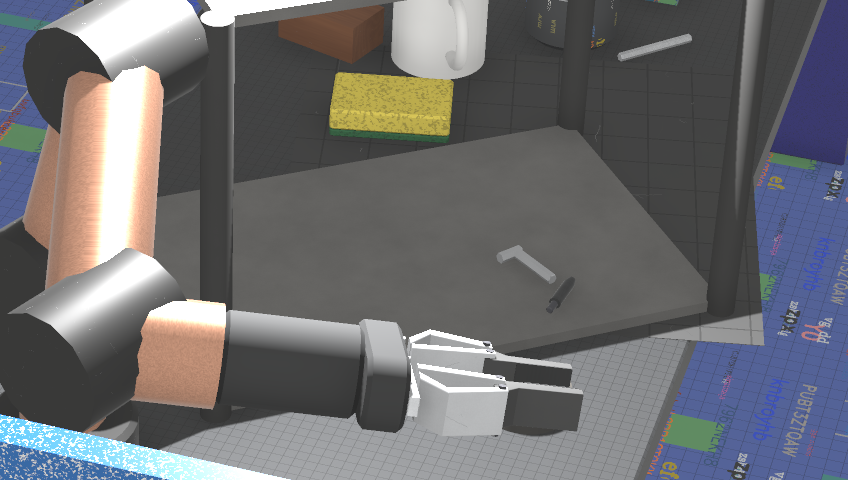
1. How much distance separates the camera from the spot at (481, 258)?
213 cm.
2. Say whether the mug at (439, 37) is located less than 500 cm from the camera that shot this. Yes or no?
Yes.
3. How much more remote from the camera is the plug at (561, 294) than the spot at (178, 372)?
54 cm.
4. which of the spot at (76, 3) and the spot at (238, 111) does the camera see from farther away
The spot at (76, 3).
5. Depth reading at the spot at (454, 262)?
212 cm.
